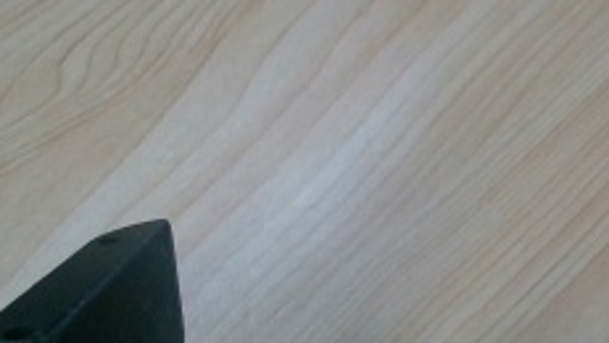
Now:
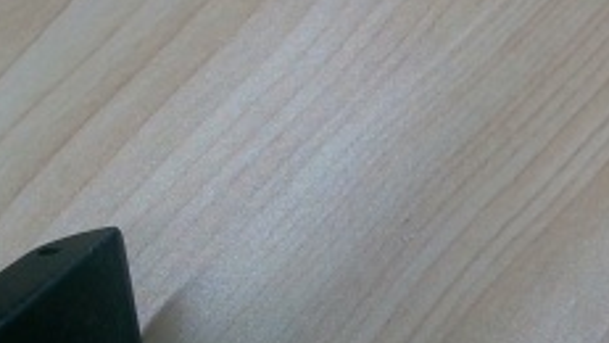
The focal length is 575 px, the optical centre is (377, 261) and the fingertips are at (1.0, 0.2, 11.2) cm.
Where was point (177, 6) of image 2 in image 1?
[231, 144]
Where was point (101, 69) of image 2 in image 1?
[169, 193]
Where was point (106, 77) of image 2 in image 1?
[172, 200]
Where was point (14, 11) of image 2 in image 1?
[102, 140]
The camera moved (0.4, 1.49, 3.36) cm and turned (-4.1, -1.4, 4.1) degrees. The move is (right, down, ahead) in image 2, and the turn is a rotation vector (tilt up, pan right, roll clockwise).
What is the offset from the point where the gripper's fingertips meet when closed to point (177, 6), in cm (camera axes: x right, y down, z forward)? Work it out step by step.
Match in image 1: (231, 144)
Lens distortion: small
With the camera's turn undone = (231, 144) rotated by (4.1, 1.4, -4.1) degrees = (234, 112)
Shift in y = 112 - 6 = 106 px
Pixels from centre = 112 - 261 = -149 px
Depth = (focal length * move down - pixels from centre * move ahead) / shift = (575 * 1.49 - (-149) * 3.36) / 106 = (856.75 - (-500.64)) / 106 = 1357.39 / 106 = 12.8 cm
Right of the camera = (x - centre x) * depth / focal length = (177 - 377) * 12.8 / 575 = -4.5 cm
Down from the camera = (y - centre y) * depth / focal length = (6 - 261) * 12.8 / 575 = -5.7 cm
Offset = (right, down, depth) - fingertips = (-4.5, -5.7, 12.8) - (1.0, 0.2, 11.2) = (-5.5, -5.9, 1.6) cm
Would closing now pinch that exact spot? no
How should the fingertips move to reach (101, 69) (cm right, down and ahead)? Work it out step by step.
Match in image 1: (169, 193)
Lens distortion: small
With the camera's turn undone = (169, 193) rotated by (4.1, 1.4, -4.1) degrees = (177, 166)
Shift in y = 166 - 69 = 97 px
Pixels from centre = 166 - 261 = -95 px
Depth = (focal length * move down - pixels from centre * move ahead) / shift = (575 * 1.49 - (-95) * 3.36) / 97 = (856.75 - (-319.2)) / 97 = 1175.95 / 97 = 12.1 cm
Right of the camera = (x - centre x) * depth / focal length = (101 - 377) * 12.1 / 575 = -5.8 cm
Down from the camera = (y - centre y) * depth / focal length = (69 - 261) * 12.1 / 575 = -4.0 cm
Offset = (right, down, depth) - fingertips = (-5.8, -4.0, 12.1) - (1.0, 0.2, 11.2) = (-6.8, -4.2, 0.9) cm
Would closing now pinch that exact spot? no
